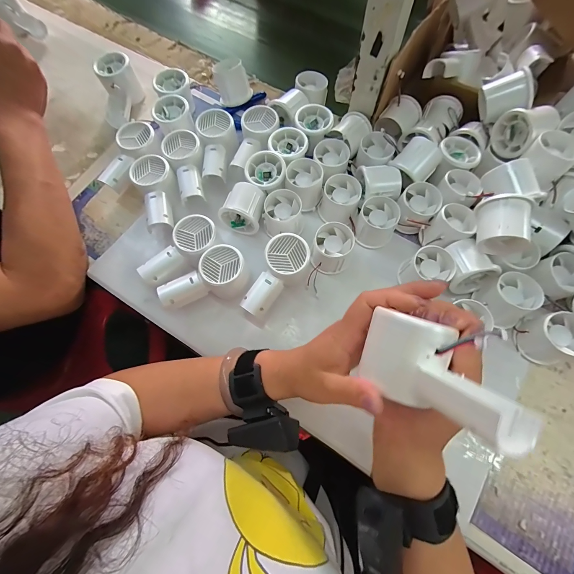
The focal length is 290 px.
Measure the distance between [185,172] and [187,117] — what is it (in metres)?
0.112

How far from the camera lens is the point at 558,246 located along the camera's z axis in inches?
14.17

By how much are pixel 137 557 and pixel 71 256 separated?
0.354m

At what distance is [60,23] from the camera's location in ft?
1.903

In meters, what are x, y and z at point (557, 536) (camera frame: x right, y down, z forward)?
(0.285, 0.263, 0.306)

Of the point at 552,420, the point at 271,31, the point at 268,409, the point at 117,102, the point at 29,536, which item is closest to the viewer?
the point at 29,536

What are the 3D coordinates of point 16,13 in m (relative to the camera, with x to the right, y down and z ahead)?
(-0.507, -0.514, 0.545)

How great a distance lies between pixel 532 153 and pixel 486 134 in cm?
8.4

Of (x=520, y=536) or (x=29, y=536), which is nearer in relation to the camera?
(x=29, y=536)

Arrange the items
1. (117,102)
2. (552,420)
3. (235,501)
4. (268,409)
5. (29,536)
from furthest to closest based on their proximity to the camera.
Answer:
1. (117,102)
2. (552,420)
3. (268,409)
4. (235,501)
5. (29,536)

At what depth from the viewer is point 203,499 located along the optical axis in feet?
0.710

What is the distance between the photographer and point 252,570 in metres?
0.201

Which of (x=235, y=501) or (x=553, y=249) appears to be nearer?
(x=235, y=501)

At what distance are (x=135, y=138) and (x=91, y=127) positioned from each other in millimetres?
178

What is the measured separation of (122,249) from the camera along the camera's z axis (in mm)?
426

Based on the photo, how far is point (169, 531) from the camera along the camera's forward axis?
18.7 centimetres

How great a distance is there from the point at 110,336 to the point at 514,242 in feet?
3.689

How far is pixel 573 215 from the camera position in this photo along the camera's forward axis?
0.332 m

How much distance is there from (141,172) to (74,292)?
0.188 m

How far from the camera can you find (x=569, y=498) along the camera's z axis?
318 mm

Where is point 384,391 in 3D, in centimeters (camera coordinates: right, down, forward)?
(6.9, 7.4, 20.5)

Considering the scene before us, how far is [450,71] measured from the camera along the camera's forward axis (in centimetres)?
43.6

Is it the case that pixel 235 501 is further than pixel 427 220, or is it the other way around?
pixel 427 220
